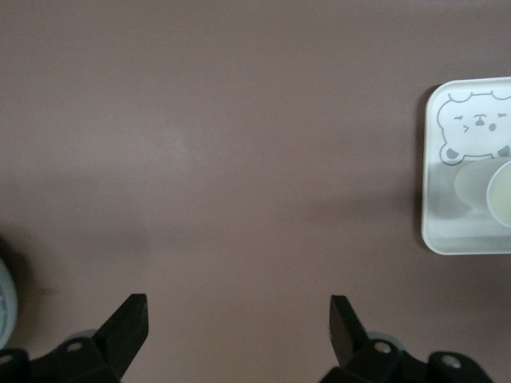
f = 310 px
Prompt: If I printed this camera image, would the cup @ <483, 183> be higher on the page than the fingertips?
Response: yes

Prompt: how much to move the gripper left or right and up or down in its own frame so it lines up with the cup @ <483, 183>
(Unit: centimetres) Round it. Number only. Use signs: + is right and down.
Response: [25, -6]

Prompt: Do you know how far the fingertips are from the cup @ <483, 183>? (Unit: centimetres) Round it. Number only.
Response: 31

